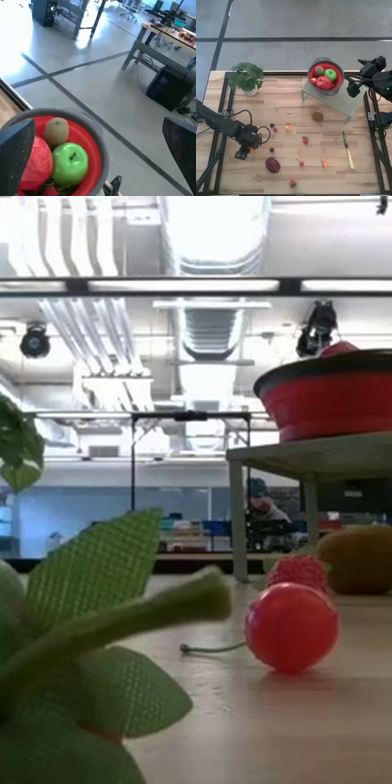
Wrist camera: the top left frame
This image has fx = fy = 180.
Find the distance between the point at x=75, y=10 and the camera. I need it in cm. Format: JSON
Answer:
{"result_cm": 320.9}
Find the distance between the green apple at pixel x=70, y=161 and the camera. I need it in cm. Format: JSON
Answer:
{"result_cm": 31.1}
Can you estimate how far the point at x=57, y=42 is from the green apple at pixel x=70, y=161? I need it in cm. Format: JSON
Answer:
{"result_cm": 302.9}
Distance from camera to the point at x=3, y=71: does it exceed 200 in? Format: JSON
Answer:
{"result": false}
